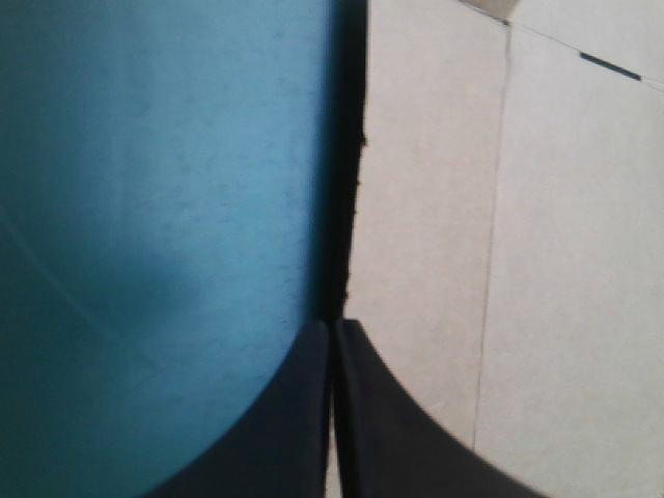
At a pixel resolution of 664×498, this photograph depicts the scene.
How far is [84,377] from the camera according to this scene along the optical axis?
0.198m

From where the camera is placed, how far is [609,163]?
1.063 ft

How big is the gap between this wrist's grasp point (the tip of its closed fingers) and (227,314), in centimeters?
11.0

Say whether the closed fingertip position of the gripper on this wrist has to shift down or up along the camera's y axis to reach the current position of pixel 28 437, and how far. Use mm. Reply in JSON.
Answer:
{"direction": "down", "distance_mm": 47}

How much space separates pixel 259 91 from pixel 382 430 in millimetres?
176

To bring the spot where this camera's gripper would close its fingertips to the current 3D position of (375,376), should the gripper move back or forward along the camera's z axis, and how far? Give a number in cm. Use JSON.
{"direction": "back", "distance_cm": 3.0}

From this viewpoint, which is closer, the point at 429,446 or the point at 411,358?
the point at 429,446

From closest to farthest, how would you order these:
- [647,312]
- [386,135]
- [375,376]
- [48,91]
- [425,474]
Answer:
[425,474]
[375,376]
[48,91]
[386,135]
[647,312]

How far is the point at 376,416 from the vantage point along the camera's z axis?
0.077 m

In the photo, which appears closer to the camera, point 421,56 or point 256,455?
point 256,455

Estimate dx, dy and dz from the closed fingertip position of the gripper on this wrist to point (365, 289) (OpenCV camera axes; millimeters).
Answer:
(17, 1, 129)

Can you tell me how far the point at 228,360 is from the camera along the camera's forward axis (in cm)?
22.1

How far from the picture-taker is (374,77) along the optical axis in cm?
24.7

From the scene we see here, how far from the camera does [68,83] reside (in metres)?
0.191

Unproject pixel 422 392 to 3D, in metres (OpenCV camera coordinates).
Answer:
(0.049, 0.088, 0.266)

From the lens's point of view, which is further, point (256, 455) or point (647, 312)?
point (647, 312)

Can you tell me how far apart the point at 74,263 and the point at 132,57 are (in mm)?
82

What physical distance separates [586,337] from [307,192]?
0.209 m

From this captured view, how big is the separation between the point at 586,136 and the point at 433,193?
0.392 feet

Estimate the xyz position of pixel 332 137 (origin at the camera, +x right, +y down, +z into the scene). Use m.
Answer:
(0.002, -0.040, 0.239)

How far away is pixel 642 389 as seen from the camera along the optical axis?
348mm

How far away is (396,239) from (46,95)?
0.531 feet

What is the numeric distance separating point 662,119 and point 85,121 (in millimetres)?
349

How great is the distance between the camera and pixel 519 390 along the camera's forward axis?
0.297m

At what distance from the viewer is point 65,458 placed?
19.6 cm

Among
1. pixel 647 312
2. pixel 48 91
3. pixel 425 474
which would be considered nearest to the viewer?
pixel 425 474

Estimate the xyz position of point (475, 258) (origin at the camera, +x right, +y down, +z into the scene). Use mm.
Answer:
(80, 19, 279)
